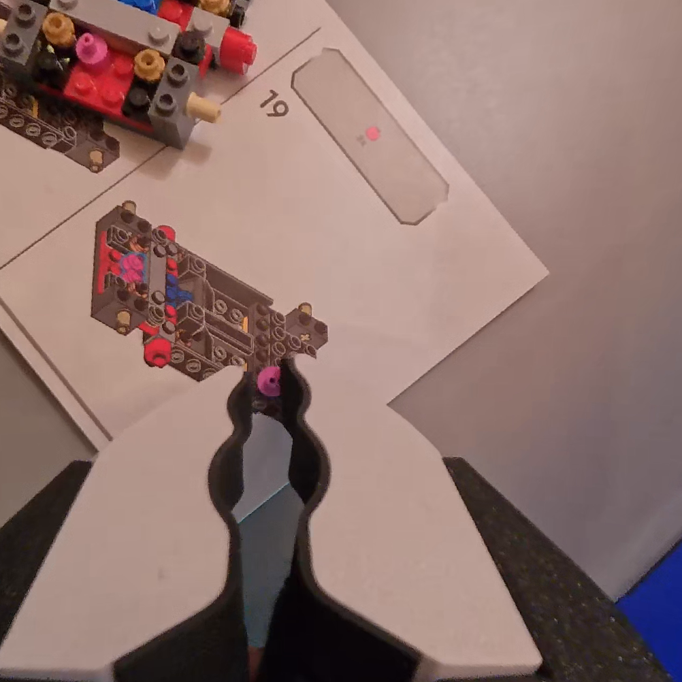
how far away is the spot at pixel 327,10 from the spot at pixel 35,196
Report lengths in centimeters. 9.8 cm.
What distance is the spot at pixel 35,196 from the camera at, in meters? 0.147 m.
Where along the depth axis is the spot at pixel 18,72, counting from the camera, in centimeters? 14.4 cm.
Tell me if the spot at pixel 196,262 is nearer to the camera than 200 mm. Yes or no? Yes.
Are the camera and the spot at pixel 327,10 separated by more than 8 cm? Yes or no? Yes.
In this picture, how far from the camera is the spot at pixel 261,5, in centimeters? 16.6 cm.
